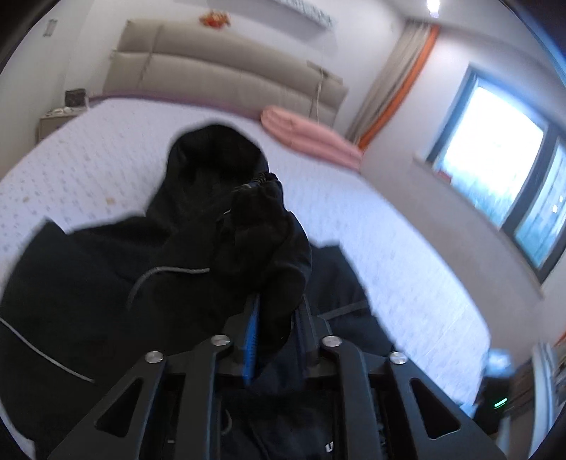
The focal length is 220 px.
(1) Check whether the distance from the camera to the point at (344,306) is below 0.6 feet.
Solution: nope
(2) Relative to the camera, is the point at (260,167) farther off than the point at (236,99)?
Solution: nope
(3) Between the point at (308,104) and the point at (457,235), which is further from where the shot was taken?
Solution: the point at (308,104)
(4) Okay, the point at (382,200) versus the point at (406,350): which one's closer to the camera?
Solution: the point at (406,350)
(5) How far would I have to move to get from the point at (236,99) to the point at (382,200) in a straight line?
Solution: 3.9 feet
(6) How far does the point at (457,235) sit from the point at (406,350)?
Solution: 4.9 feet
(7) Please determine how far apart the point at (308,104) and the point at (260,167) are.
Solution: 4.9 feet
